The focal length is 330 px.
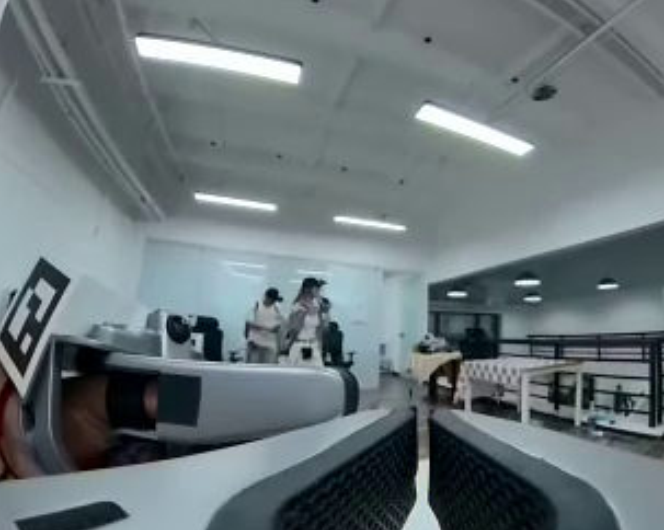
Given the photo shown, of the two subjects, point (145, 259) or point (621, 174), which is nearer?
point (621, 174)

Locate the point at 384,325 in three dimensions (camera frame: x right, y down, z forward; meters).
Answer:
(0.947, 1.129, 6.027)

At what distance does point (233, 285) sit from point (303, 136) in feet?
8.865

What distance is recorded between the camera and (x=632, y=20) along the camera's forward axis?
57.19 inches

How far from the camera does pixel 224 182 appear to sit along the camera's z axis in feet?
18.933

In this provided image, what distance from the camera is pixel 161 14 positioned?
101.65 inches

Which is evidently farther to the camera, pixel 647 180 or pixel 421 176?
pixel 421 176

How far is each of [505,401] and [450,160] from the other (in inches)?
149.92

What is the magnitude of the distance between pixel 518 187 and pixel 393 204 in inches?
99.31

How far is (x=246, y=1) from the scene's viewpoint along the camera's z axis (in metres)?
2.427

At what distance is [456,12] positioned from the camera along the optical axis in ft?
7.119

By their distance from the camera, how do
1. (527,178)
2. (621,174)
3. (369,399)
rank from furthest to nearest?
1. (369,399)
2. (527,178)
3. (621,174)

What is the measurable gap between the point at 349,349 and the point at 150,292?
11.351ft

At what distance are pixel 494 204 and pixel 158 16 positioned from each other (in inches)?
196.13

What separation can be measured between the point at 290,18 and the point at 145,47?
4.176ft

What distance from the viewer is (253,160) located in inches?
206.58

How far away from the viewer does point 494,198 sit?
4743 millimetres

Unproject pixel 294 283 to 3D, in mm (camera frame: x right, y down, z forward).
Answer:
(-651, 324, 5861)

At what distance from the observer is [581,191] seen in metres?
3.131

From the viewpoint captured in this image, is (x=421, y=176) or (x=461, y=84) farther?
(x=421, y=176)

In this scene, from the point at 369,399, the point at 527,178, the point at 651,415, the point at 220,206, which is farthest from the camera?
the point at 220,206

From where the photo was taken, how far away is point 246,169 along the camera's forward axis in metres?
5.386

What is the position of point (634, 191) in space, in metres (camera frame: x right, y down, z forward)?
(3.116, -0.763, 2.448)
